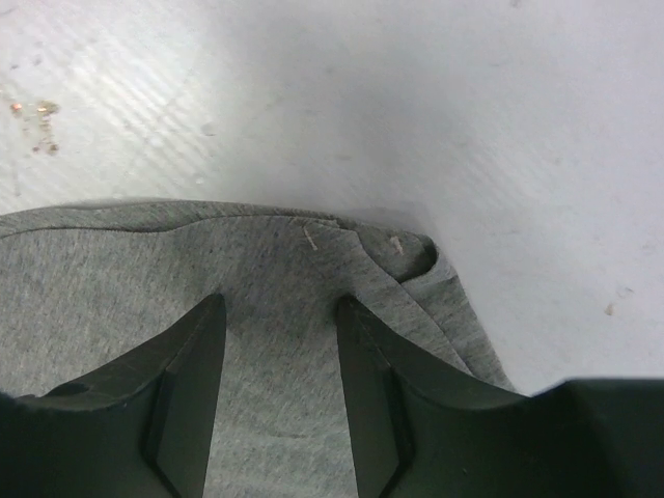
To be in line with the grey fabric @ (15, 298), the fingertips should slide 8.9cm left.
